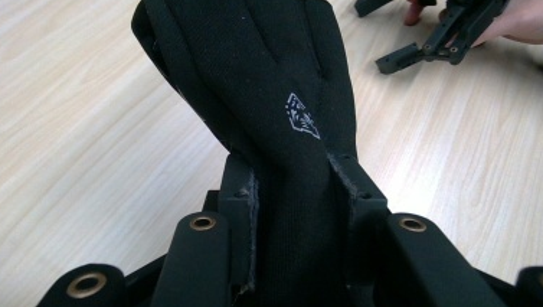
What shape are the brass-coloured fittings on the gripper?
They are round rings with a hole in the middle.
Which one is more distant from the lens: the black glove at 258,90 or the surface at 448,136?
the surface at 448,136
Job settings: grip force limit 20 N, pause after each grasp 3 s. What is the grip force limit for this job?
The grip force limit is 20 N.
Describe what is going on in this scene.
A black gripper is pinching a piece of dark fabric that looks like a glove, with a small white printed mark on it. Below is a light wood-grain surface. At the top right, part of a hand can be seen beside another black jointed device.
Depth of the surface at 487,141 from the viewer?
32.2 cm
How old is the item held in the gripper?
The photo can't show how old it is.
